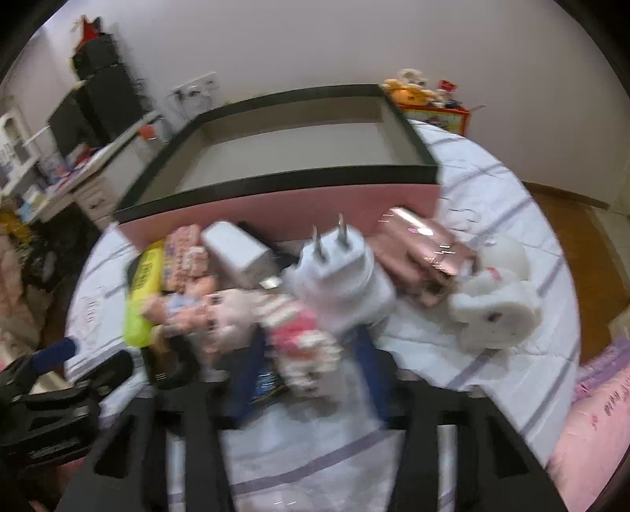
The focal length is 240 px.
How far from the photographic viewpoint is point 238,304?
128 millimetres

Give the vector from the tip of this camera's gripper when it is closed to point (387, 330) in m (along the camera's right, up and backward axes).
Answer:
(0.043, 0.001, -0.005)

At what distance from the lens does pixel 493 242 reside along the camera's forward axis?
0.361 feet

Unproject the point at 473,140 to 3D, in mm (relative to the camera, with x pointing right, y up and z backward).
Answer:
(888, 710, -967)

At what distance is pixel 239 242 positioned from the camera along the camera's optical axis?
5.78 inches

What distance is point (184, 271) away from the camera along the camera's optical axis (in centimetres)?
14.7

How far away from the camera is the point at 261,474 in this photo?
0.10 metres

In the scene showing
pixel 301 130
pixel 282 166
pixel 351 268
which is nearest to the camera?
pixel 351 268

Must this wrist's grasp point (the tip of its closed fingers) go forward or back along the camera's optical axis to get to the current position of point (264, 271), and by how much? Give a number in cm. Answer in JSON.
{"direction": "forward", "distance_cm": 1.9}

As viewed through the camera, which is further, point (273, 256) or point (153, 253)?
point (153, 253)

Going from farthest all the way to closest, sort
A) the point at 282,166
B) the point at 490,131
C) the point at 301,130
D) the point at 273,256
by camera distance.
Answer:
the point at 490,131 → the point at 301,130 → the point at 282,166 → the point at 273,256

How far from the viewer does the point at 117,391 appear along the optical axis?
12.8 cm

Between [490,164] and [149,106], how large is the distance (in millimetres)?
1426

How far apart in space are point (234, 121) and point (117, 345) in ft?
1.09

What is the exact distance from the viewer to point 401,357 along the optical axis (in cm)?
12.3

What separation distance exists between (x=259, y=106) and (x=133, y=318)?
31.6 centimetres

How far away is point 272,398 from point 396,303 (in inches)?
3.66

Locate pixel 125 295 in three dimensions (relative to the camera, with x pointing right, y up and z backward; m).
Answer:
(-0.178, -0.024, -0.182)

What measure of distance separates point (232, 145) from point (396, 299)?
30.9cm

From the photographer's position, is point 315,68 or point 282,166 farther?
point 315,68

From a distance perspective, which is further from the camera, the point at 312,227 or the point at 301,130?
the point at 301,130

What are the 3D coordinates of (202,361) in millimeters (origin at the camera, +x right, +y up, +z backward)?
(-70, -59, -138)

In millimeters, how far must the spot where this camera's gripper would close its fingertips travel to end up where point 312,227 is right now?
80

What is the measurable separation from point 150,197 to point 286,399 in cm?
24.9

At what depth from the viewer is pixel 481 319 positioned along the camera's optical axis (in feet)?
0.32

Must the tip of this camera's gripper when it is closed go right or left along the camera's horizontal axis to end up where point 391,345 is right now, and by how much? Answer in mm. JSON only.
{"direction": "right", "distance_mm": 45}

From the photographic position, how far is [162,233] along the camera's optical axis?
0.18 m
